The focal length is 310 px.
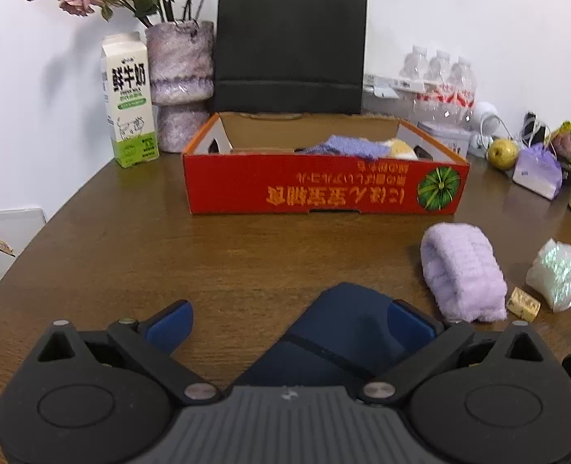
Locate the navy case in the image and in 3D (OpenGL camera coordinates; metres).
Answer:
(345, 335), at (0.034, -0.058, -0.162)

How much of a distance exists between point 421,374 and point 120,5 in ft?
1.845

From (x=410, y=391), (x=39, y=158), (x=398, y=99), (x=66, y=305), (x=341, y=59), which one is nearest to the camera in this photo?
(x=410, y=391)

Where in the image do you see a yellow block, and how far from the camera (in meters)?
(523,309), 0.189 meters

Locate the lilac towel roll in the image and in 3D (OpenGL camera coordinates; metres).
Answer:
(460, 278), at (0.122, -0.033, -0.186)

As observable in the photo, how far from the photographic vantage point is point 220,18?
397mm

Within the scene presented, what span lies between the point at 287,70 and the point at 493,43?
0.535 meters

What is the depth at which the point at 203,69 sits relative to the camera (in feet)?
1.459

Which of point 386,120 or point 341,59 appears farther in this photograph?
point 386,120

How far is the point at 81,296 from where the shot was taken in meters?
0.212

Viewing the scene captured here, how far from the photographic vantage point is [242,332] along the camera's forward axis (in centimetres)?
19.7

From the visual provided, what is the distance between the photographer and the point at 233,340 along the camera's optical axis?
0.625 ft

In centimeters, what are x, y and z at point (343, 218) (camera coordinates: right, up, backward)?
(6.3, 1.5, -32.5)

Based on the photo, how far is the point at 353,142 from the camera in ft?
1.286

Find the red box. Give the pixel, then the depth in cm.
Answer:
(325, 190), 31.3 cm

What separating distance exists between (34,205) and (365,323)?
90.9 cm

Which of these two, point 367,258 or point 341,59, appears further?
point 341,59

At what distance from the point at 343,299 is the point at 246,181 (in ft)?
0.548

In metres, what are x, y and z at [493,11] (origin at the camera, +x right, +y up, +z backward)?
(0.500, 0.529, -0.454)

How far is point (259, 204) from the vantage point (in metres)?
0.320

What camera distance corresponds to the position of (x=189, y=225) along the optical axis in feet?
1.017
